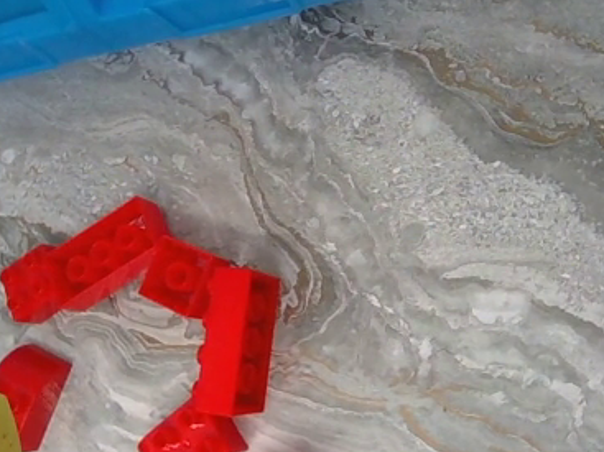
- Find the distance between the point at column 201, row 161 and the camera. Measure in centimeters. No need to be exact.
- Looking through the camera, the point at column 201, row 161 is about 35 cm away.
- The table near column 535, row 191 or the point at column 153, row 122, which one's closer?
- Of the point at column 153, row 122 and the table near column 535, row 191, the shallower in depth is the table near column 535, row 191.
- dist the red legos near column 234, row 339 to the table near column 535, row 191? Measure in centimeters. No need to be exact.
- The distance from the red legos near column 234, row 339 to the table near column 535, row 191 is 15 cm.
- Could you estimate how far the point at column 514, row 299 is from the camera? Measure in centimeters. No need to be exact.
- Seen from the camera, the point at column 514, row 299 lies at a depth of 28 cm.
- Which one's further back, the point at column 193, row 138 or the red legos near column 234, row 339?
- Of the point at column 193, row 138 and the red legos near column 234, row 339, the more remote from the camera is the point at column 193, row 138.
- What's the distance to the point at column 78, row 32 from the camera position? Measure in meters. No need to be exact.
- The range from the camera to the point at column 78, row 32 is 0.34 m.
